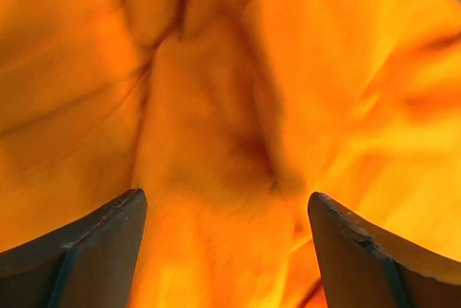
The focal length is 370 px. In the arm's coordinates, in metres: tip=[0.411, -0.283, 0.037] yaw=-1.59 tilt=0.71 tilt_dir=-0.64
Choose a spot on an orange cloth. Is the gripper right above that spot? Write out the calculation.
Orange cloth: at (232, 69)
Where the gripper would land: (214, 191)
Offset right in the image ≈ 0.006 m
Offset up in the image ≈ 0.050 m
Image right, in the arm's axes = (cos(yaw), sin(yaw)) = (cos(-1.59), sin(-1.59)) = (-0.019, -1.000)
Image up, in the arm's axes = (-sin(yaw), cos(yaw)) = (1.000, -0.019)
Move = offset right × image right + offset up × image up = 0.006 × (-0.019, -1.000) + 0.050 × (1.000, -0.019) = (0.050, -0.007) m
New position = tip + move = (0.411, -0.283) + (0.050, -0.007) = (0.461, -0.290) m
Distance to move = √(0.050² + (-0.007)²) = 0.050 m
Lined up (within 0.02 m)? 0.050 ≥ 0.02, so no
